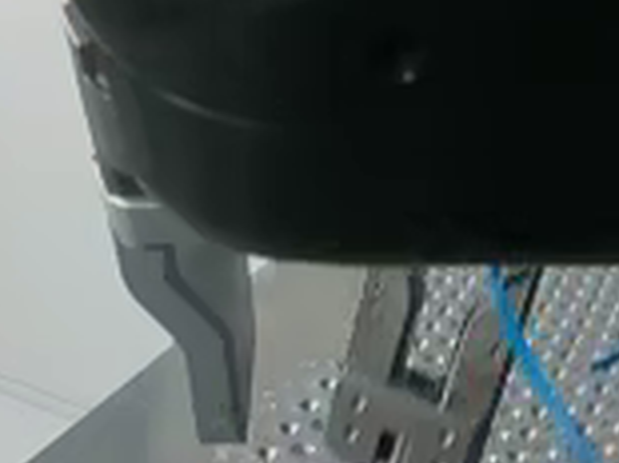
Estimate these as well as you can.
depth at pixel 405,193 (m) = 0.090
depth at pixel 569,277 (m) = 0.626
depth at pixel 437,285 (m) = 0.588
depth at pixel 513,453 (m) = 0.464
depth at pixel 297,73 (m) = 0.083
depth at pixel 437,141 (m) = 0.087
